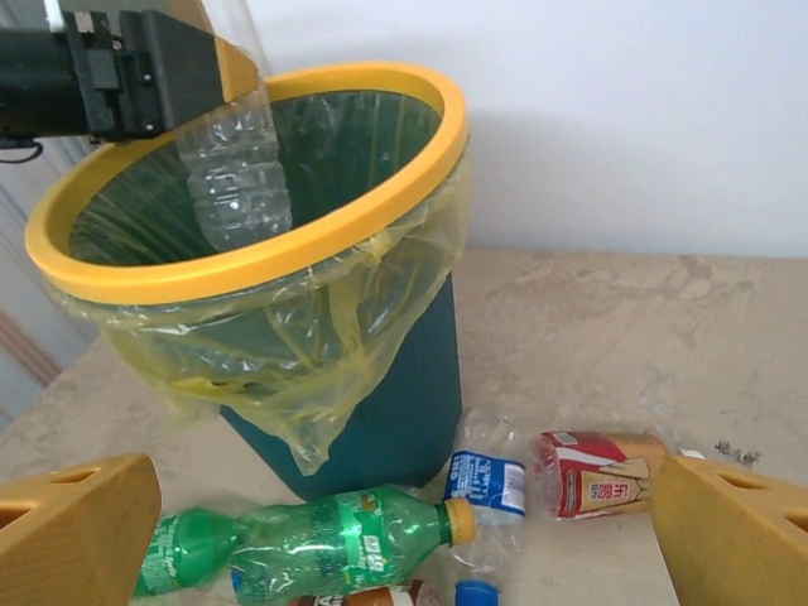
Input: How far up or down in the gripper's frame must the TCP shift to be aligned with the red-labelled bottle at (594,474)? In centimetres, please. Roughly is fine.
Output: Down 20 cm.
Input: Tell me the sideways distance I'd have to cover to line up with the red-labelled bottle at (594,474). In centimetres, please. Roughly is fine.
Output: Right 14 cm.
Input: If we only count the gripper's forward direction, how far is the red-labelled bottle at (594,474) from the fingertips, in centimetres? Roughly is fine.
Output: 20 cm.
